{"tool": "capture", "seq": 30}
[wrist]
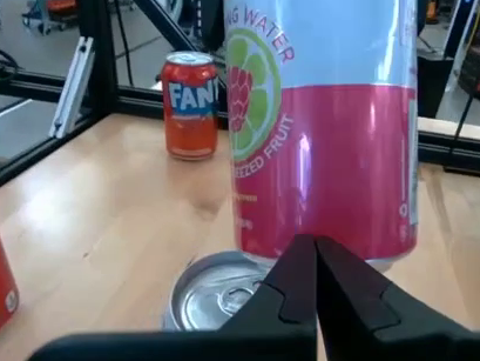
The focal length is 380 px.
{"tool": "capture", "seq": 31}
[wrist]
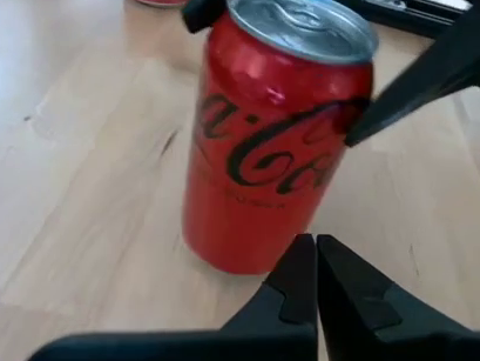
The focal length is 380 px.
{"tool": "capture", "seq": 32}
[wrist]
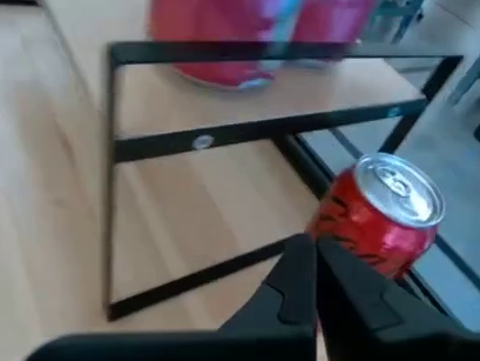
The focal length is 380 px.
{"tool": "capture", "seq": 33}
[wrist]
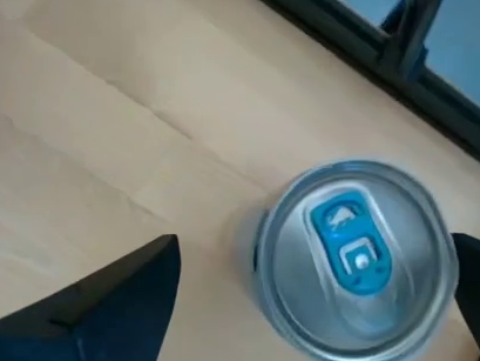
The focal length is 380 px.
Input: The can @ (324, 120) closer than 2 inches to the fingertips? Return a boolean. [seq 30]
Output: True
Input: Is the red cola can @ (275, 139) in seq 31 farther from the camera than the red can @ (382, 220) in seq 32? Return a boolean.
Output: False
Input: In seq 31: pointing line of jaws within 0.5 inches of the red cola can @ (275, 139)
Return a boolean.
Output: False
